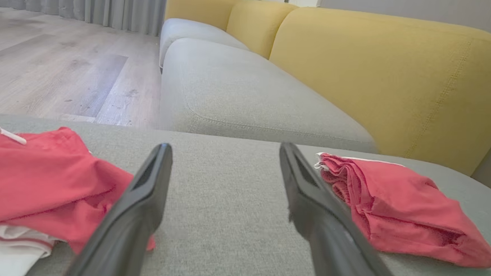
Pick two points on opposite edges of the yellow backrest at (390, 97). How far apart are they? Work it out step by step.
True size ≈ 40.9 cm
Endpoints: (378, 148), (410, 18)
Size in the image = √((410 − 378)² + (148 − 18)²) = 134 px
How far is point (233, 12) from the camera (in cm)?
256.5
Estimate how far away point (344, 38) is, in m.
1.034
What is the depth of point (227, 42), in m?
1.736
